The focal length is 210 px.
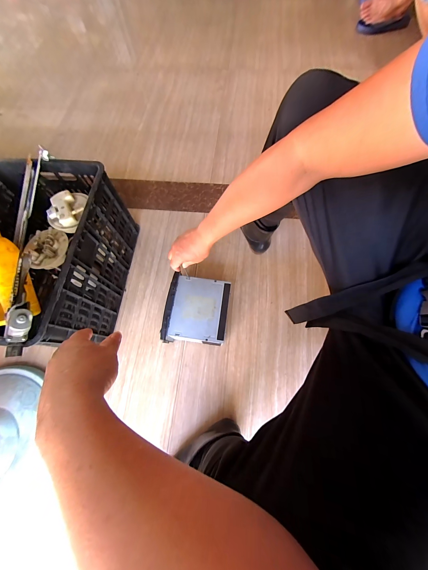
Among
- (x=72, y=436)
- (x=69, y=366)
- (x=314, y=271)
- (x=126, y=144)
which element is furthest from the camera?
(x=126, y=144)

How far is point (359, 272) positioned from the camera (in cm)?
33.9

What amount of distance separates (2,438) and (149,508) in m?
0.788

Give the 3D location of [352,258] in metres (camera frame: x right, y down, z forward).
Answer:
(0.221, -0.042, 0.344)

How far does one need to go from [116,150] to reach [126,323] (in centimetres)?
82.6

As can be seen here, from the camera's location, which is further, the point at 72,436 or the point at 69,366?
the point at 69,366

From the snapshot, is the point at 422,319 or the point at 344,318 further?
the point at 344,318

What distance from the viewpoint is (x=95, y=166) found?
1.943 feet

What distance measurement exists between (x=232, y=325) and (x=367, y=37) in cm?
192.7

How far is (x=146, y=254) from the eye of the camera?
80.8cm

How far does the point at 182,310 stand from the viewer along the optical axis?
0.617 metres

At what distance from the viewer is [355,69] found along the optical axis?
3.910 feet

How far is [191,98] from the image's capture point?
1103 millimetres

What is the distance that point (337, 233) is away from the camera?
351 mm

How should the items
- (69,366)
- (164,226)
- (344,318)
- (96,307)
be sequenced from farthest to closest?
(164,226) > (96,307) > (344,318) > (69,366)

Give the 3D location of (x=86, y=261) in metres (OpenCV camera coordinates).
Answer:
(-0.330, -0.061, 0.556)

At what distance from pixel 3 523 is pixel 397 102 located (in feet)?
3.447

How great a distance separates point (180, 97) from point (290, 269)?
3.437 ft

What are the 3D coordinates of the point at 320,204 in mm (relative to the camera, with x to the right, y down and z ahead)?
(173, -131, 348)

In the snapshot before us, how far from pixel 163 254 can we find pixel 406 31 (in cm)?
191.4

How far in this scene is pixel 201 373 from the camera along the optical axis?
662 millimetres

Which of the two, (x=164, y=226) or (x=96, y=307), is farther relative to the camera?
(x=164, y=226)

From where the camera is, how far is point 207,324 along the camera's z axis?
599 millimetres
